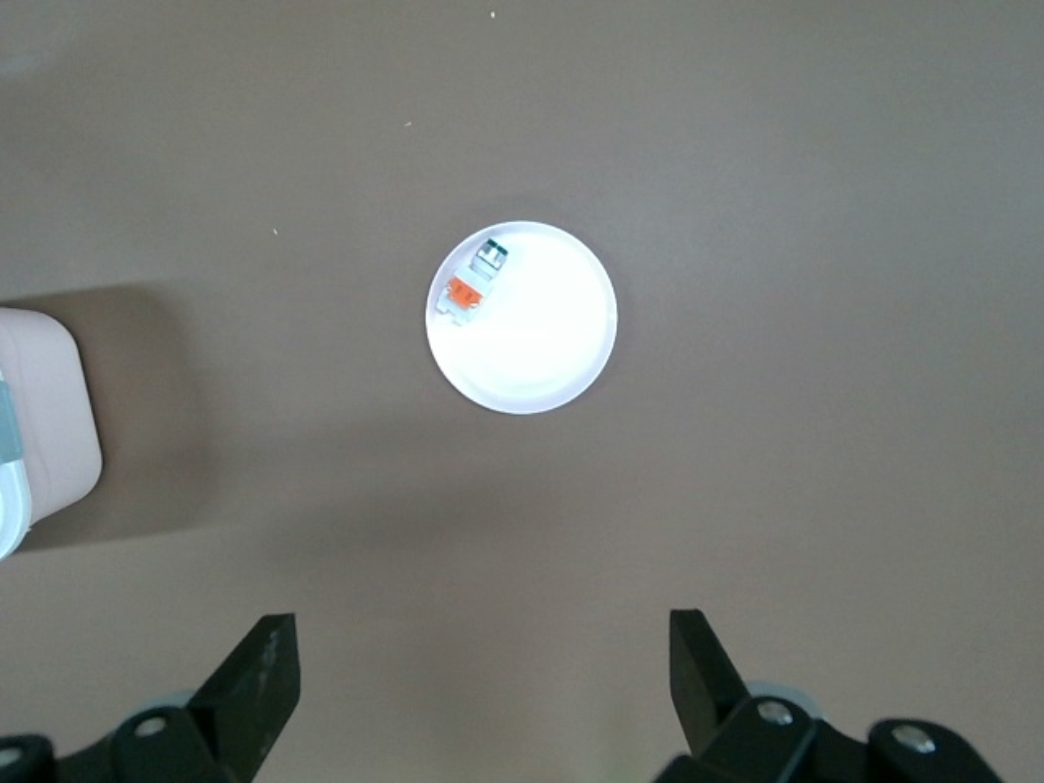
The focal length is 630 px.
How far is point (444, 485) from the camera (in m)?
0.648
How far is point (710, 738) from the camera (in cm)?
11.3
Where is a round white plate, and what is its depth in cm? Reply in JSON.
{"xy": [534, 346], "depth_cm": 62.7}
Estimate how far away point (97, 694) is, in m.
0.683
